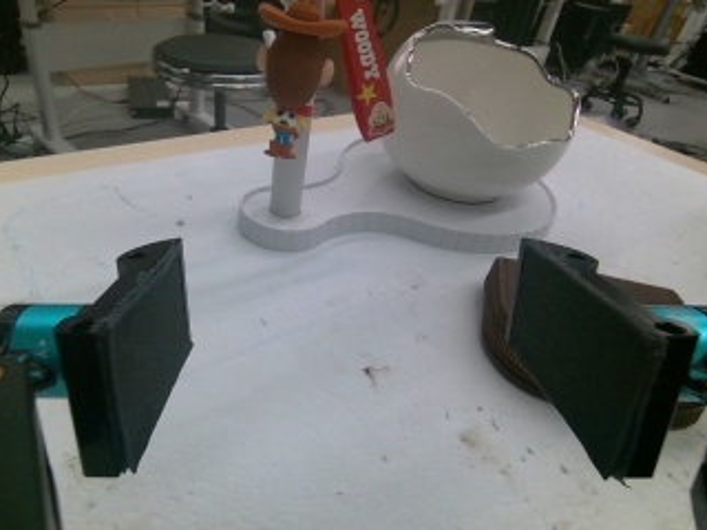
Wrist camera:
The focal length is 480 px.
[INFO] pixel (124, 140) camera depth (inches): 70
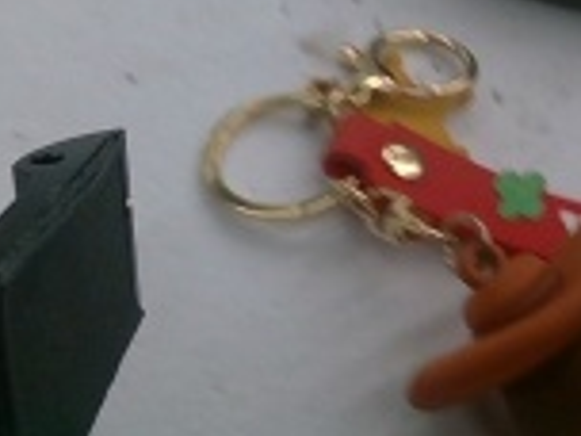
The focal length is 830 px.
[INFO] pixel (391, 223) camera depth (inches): 6
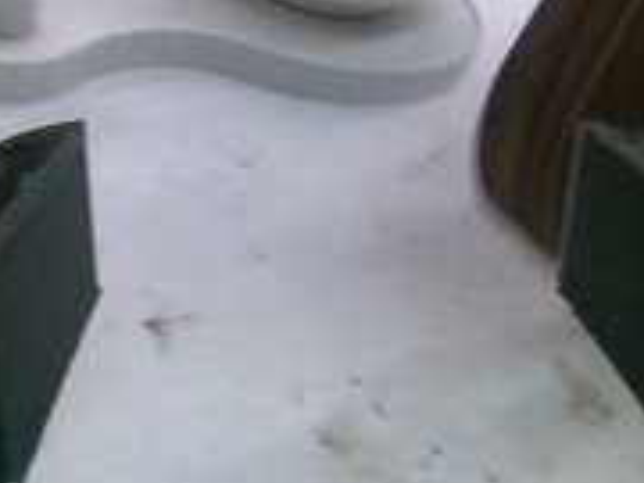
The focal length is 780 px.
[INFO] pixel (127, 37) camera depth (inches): 11
